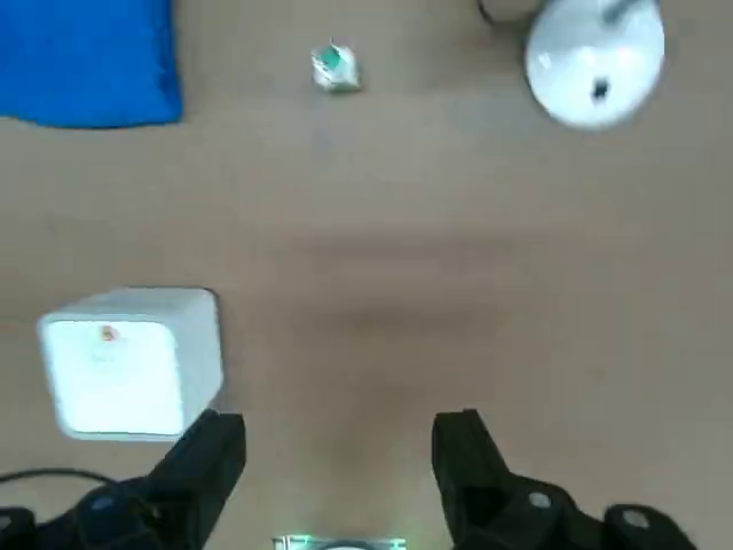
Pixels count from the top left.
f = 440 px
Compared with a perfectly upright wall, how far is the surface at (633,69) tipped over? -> 82 degrees
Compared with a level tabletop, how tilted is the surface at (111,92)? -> 4 degrees
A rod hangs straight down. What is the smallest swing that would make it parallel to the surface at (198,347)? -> 0 degrees
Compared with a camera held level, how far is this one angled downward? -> 75 degrees
